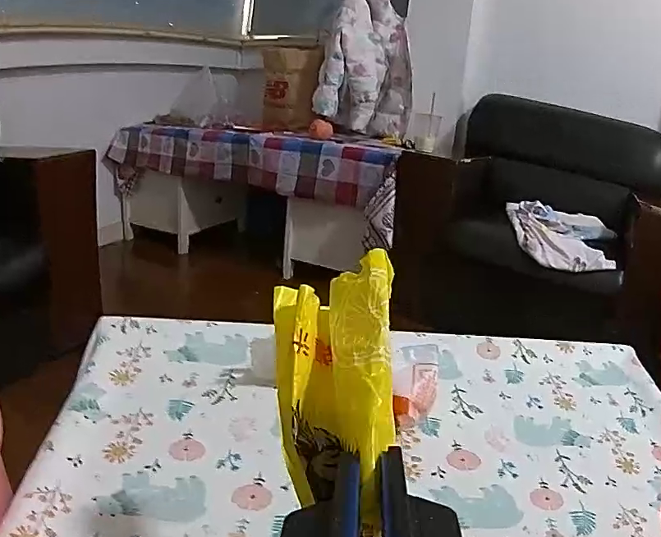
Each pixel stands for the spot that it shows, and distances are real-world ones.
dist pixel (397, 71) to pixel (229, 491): 193.8 centimetres.
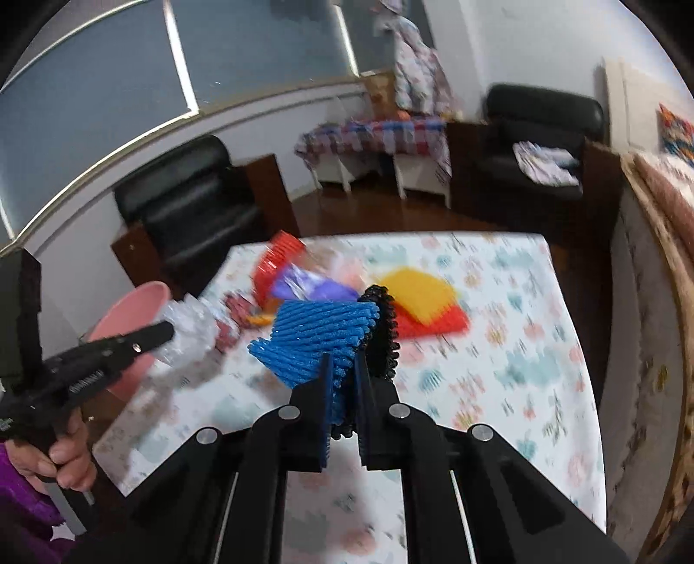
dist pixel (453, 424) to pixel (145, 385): 35.7 centimetres.
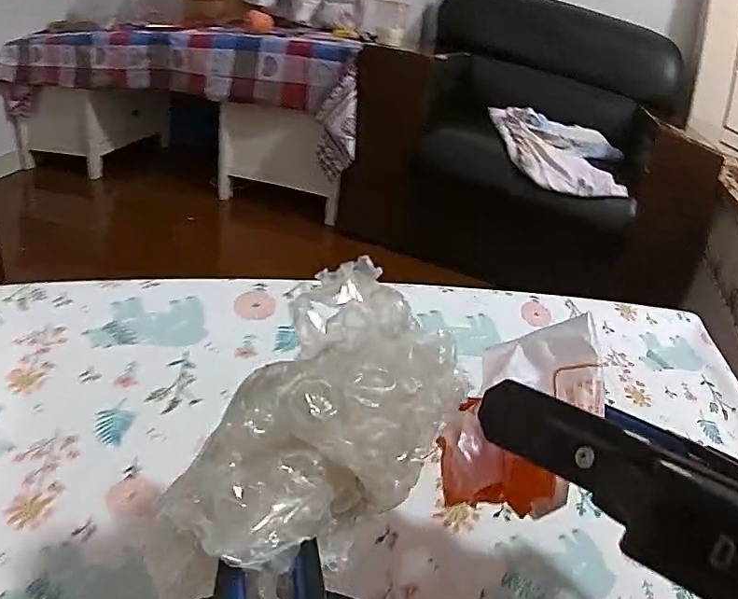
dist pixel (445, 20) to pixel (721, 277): 116.2 centimetres.
